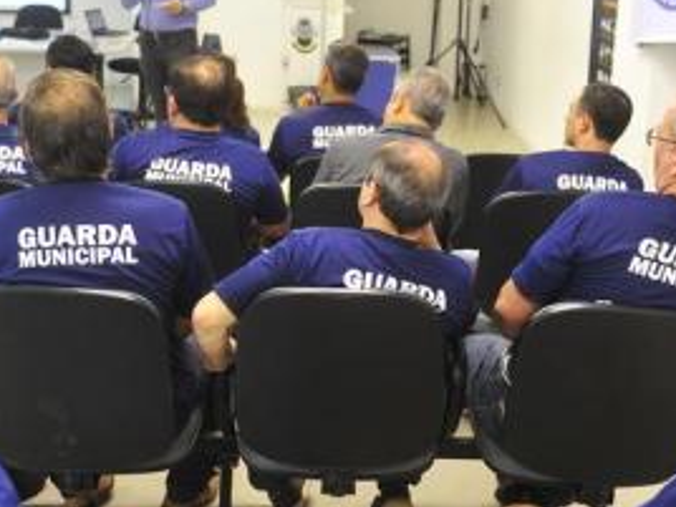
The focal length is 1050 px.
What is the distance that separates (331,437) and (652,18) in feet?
7.63

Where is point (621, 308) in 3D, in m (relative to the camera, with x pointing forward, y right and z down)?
(2.02, 0.54, 0.10)

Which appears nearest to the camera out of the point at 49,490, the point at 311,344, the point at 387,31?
the point at 311,344

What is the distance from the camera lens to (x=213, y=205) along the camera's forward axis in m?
2.92

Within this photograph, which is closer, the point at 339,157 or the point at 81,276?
the point at 81,276

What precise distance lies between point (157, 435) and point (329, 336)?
17.6 inches

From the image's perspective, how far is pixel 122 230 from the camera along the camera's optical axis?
2.28 metres

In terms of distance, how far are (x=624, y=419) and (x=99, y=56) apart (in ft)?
17.4

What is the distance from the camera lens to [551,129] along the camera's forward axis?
7682 mm

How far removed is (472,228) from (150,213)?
1.97m

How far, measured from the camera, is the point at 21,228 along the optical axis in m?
2.26

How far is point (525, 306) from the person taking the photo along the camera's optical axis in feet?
7.75

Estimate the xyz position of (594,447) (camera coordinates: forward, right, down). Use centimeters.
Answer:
(216, 52, 39)

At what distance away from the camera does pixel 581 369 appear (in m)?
2.08

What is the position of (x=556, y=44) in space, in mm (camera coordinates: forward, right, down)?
(7502, 1567, -1506)

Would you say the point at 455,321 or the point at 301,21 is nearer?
the point at 455,321

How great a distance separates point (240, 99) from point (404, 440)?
171cm

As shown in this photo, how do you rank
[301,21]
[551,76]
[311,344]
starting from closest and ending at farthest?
1. [311,344]
2. [551,76]
3. [301,21]

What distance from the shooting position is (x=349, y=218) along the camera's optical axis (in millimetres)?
3053

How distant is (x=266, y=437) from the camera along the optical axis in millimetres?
2179

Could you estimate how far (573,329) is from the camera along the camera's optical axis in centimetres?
204

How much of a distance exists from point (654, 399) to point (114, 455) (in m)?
1.10
